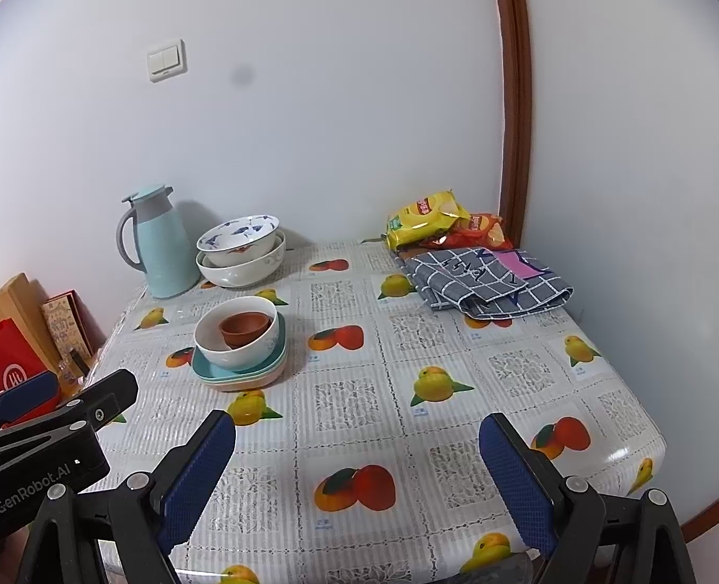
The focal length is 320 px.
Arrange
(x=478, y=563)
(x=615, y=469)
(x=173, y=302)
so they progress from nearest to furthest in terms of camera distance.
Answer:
(x=478, y=563), (x=615, y=469), (x=173, y=302)

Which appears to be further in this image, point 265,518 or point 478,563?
point 265,518

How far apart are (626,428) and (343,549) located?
14.99 inches

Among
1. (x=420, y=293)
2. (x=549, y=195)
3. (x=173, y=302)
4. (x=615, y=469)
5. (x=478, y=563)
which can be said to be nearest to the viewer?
(x=478, y=563)

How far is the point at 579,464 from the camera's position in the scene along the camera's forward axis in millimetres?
270

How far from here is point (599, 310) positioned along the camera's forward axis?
0.542m

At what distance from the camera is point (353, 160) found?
0.714 metres

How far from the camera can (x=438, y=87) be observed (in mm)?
646

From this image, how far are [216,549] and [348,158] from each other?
75.4cm

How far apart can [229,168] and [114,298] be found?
0.513 metres

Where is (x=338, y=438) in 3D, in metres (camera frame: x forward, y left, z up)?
(0.342, 0.024, -0.166)

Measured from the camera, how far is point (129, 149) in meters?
0.576

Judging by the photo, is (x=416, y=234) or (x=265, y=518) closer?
(x=265, y=518)

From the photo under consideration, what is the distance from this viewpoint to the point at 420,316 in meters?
0.512

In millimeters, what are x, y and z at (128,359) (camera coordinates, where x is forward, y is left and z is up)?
(469, 417, -109)

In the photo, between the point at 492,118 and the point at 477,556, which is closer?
the point at 477,556

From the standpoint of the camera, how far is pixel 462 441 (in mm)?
326

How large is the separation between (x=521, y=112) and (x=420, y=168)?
1.020ft

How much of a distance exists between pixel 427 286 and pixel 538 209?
0.432 meters

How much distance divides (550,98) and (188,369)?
0.914 meters

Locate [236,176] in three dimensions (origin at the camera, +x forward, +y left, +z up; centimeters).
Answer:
(68.1, 28.1, 27.3)

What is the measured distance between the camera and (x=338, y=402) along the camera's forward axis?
1.273ft

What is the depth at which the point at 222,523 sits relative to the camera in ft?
0.820
